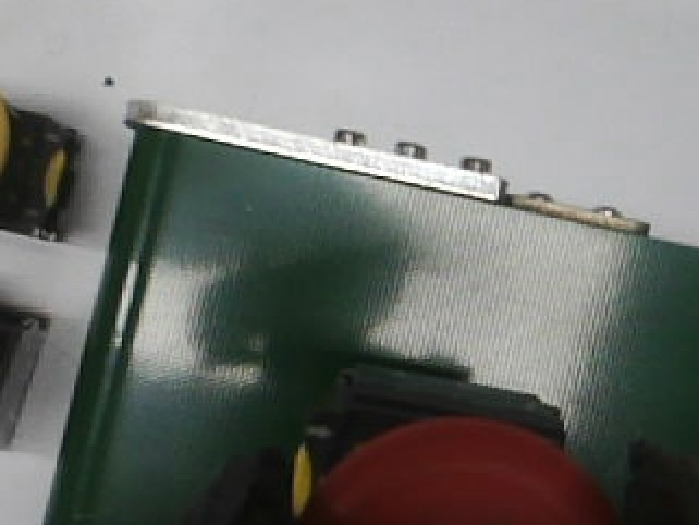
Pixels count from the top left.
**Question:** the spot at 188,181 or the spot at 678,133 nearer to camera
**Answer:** The spot at 188,181.

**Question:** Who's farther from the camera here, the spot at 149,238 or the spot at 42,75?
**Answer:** The spot at 42,75.

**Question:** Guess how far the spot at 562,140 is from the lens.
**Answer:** About 11.7 in.

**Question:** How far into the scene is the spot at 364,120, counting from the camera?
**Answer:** About 11.6 in.

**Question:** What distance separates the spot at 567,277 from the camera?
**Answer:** About 9.0 in.

